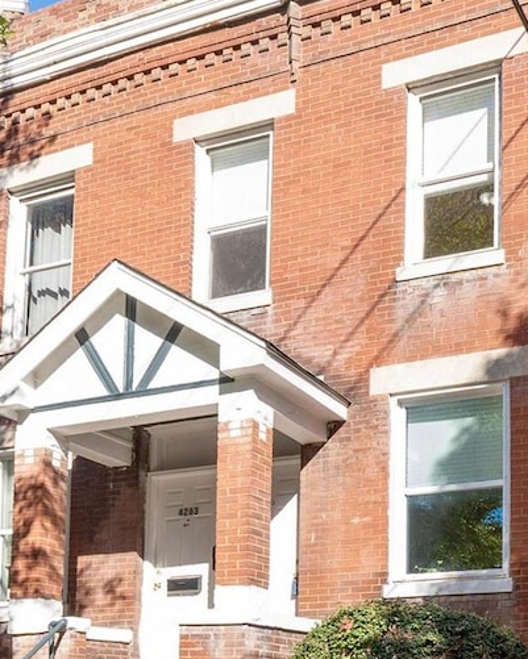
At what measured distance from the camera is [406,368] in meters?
13.6

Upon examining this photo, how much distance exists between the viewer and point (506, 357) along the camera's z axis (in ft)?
42.9

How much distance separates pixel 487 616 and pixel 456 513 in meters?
1.15

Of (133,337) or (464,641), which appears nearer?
(464,641)

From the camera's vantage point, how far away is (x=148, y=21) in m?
16.3

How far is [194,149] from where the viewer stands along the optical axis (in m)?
15.9

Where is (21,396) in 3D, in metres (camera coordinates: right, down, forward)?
(-2.50, 0.70, 14.20)

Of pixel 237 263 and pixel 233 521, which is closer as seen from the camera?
pixel 233 521

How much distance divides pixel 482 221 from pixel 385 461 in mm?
2666

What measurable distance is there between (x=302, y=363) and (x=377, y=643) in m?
3.85

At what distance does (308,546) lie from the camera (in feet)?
45.2

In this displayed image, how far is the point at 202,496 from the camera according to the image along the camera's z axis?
15224mm

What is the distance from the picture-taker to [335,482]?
13808mm

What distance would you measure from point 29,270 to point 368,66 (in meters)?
5.11

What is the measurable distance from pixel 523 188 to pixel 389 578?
13.3 ft

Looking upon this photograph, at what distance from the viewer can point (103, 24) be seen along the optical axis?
1669 centimetres

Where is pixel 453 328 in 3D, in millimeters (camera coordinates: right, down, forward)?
(1889, -13, 13490)

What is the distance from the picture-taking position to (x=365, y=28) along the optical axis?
14.9 metres

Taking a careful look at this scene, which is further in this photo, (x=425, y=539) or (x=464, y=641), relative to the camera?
(x=425, y=539)

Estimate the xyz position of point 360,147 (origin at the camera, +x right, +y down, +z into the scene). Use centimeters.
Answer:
(103, -195, 1461)

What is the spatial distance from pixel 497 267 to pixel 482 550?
9.13 feet
